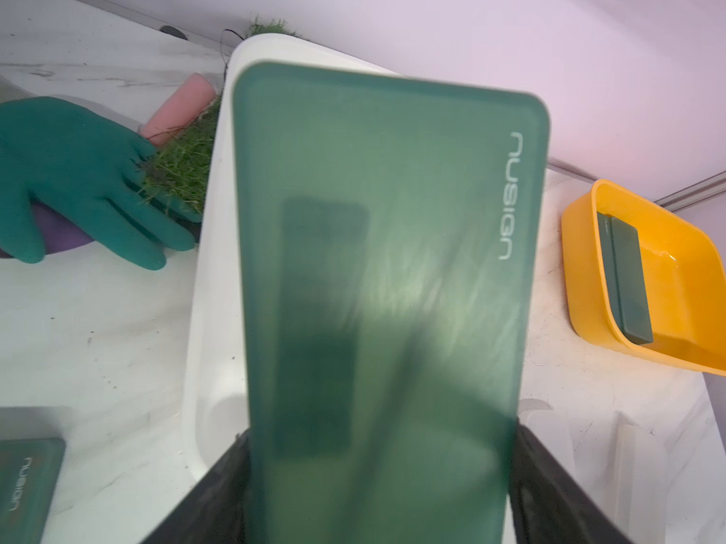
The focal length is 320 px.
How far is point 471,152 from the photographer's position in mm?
69

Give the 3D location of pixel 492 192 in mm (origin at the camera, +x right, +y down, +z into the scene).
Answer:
(30, -17, 71)

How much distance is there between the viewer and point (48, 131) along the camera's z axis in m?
0.279

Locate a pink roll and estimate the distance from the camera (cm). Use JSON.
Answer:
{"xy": [179, 104], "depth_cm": 31.6}

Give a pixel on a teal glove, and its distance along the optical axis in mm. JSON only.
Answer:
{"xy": [59, 180], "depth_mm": 272}

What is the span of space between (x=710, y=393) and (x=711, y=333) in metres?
0.145

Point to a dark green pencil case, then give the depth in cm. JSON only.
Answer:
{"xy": [383, 279], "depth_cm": 7.2}

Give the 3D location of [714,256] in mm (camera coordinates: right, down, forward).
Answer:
(646, -26, 539)

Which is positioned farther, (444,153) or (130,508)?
(130,508)

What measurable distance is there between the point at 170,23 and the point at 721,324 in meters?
0.936

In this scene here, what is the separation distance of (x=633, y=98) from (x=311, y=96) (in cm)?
58.5

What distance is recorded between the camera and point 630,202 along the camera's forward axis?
0.489 m

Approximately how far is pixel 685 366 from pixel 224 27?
2.467ft

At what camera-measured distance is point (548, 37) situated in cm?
36.5

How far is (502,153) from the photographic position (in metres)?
0.070

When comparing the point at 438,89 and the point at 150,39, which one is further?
the point at 150,39

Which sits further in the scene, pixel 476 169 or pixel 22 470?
pixel 22 470

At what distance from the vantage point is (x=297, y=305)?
0.072 metres

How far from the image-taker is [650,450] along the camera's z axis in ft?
1.396

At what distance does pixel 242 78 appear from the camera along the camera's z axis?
65 millimetres
